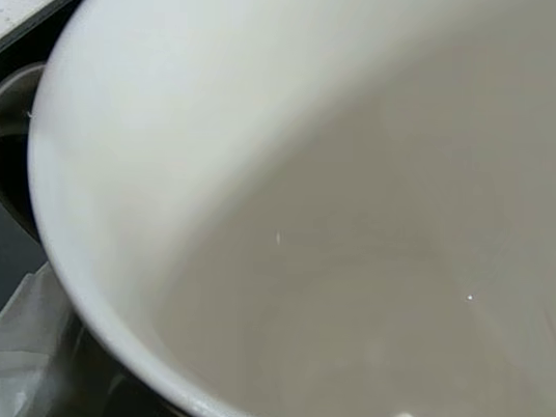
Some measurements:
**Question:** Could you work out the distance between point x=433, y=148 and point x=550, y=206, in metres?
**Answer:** 0.026 meters

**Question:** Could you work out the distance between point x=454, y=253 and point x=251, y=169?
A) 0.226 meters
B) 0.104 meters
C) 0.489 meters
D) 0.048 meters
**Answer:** D)

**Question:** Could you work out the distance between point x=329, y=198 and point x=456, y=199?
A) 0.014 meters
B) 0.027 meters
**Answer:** B)

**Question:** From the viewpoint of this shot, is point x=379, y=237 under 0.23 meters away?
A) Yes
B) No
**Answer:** A)

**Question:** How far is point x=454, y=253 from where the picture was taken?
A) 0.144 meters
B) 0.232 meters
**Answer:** A)

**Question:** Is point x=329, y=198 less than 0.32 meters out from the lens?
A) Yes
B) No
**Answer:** A)

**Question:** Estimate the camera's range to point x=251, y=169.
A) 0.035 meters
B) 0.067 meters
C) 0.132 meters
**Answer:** C)

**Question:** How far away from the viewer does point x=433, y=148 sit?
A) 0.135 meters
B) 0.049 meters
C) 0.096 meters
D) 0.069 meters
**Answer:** A)

